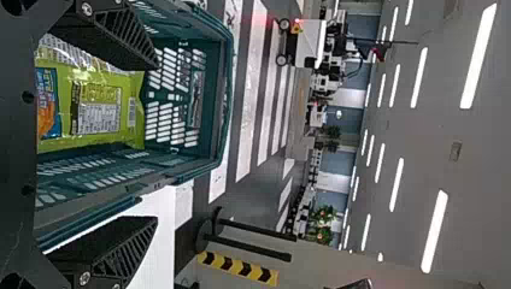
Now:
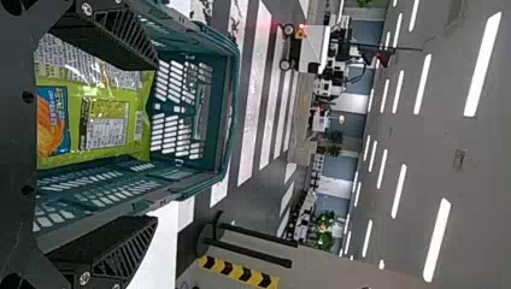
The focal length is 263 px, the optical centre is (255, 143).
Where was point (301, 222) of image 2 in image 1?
[300, 217]
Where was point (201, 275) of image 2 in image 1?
[201, 270]
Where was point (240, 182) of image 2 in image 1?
[238, 177]
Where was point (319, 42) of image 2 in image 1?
[316, 37]
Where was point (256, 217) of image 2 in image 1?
[255, 213]
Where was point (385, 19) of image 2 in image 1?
[380, 13]
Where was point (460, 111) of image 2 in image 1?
[457, 103]
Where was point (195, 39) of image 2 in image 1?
[187, 21]
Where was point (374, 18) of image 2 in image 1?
[369, 12]
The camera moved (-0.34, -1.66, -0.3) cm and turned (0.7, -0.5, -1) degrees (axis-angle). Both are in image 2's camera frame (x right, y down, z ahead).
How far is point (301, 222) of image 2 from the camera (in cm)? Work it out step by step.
Same point in image 1: (300, 217)
Lens distortion: small
With the camera's turn undone = (300, 217) rotated by (-0.7, 0.5, 1) degrees = (301, 221)
Parallax in y = 221 − 222 = -1 px, too small to triangulate
Depth ≈ 954.0 cm
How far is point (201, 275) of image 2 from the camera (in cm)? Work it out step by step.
Same point in image 1: (201, 270)
Lens distortion: small
With the camera's turn undone = (201, 270) rotated by (-0.7, 0.5, 1) degrees = (201, 273)
Parallax in y = 273 − 275 = -2 px, too small to triangulate
Depth ≈ 255.7 cm
